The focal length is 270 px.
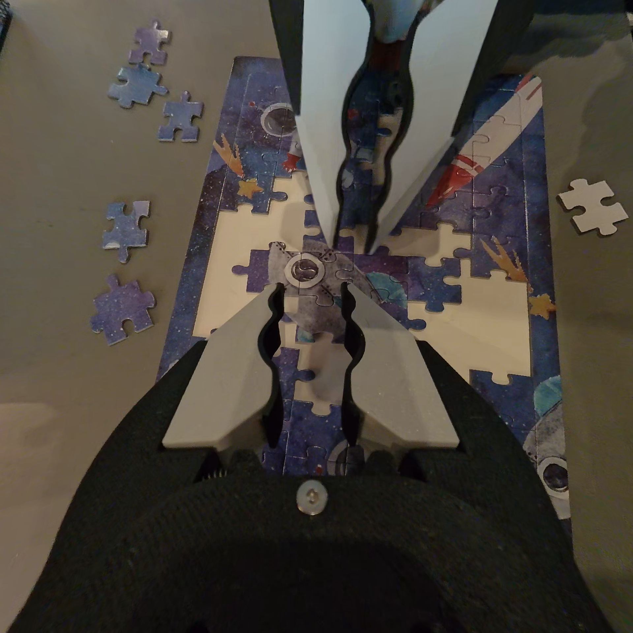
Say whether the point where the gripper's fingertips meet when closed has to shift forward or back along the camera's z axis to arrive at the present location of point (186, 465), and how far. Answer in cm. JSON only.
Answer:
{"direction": "back", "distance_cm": 9.4}

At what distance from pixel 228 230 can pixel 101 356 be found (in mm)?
103

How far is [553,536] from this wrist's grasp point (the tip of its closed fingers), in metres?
0.12

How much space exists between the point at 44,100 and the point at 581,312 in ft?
1.24

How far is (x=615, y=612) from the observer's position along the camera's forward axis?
0.391 ft

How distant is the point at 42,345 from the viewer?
0.15 m

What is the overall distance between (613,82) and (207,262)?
0.30 meters

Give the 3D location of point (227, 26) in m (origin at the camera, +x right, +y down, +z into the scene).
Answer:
(-0.068, -0.220, 0.201)

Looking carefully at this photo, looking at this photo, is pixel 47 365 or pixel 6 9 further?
pixel 6 9

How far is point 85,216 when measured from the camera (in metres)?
0.17

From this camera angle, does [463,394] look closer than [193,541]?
No

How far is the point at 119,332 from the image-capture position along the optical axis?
0.15m

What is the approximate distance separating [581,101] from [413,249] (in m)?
0.16

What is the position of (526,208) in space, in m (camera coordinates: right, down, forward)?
(0.129, -0.067, 0.163)

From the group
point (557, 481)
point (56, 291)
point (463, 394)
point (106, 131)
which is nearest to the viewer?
point (463, 394)

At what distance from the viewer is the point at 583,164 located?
16.8 centimetres

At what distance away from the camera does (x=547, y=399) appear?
0.14 m

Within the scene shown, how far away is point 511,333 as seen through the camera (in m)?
0.15

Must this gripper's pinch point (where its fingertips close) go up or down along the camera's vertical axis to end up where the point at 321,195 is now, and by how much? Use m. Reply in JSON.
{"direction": "up", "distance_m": 0.046}

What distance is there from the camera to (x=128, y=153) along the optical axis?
180 mm

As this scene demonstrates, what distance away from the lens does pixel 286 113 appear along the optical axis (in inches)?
7.21

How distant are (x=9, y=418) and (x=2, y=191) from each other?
0.15 metres

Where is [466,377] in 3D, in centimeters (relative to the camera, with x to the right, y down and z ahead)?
(8.1, 3.3, 14.3)

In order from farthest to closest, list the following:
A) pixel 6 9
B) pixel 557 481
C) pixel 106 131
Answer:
pixel 6 9 > pixel 106 131 > pixel 557 481

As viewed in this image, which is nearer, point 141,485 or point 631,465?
point 141,485

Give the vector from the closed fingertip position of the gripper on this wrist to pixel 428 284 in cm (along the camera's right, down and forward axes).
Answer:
(6.5, -0.4, 0.2)

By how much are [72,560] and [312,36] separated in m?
0.16
